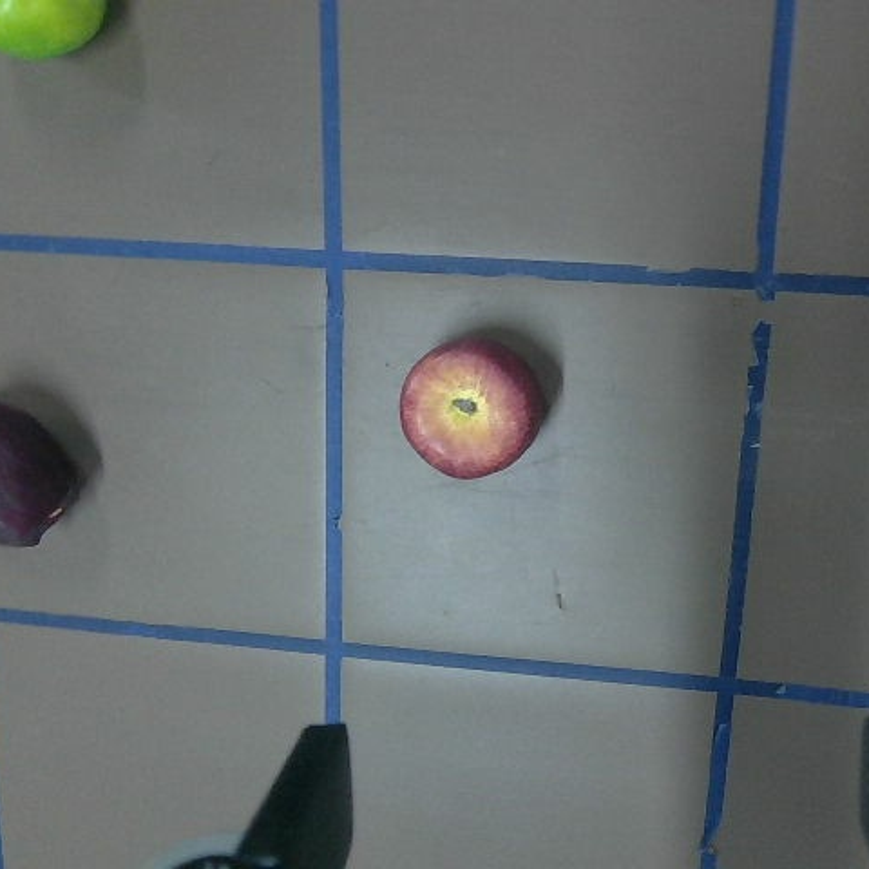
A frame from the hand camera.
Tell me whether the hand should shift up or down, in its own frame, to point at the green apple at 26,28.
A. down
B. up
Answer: B. up
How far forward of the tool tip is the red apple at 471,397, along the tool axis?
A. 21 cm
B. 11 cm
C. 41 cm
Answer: A. 21 cm
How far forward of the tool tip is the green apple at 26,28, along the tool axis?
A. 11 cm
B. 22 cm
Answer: B. 22 cm
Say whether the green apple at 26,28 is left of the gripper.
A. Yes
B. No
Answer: A. Yes
